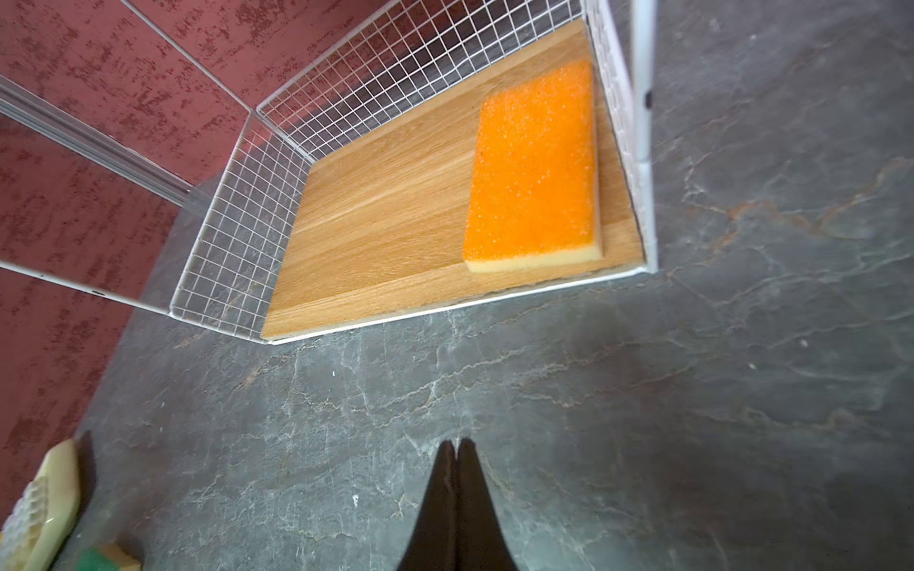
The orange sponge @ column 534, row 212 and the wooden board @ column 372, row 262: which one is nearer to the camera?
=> orange sponge
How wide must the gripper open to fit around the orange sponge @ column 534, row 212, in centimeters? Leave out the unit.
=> 6.9
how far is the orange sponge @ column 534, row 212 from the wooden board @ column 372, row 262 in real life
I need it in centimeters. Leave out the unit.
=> 12.7
